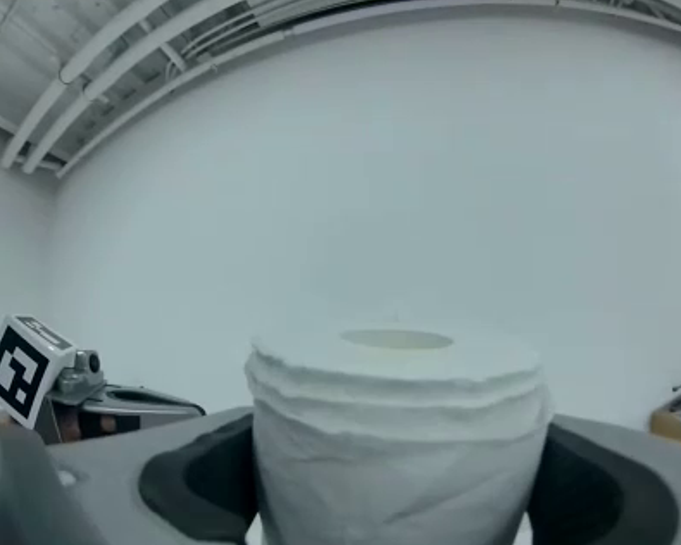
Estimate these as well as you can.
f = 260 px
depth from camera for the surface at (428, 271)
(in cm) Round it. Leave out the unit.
73

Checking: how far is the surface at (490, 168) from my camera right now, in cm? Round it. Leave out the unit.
74

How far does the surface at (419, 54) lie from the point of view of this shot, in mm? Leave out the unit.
894

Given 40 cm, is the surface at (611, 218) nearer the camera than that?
nope

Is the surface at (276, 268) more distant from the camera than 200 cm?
nope

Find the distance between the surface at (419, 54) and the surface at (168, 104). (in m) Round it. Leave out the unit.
1.28

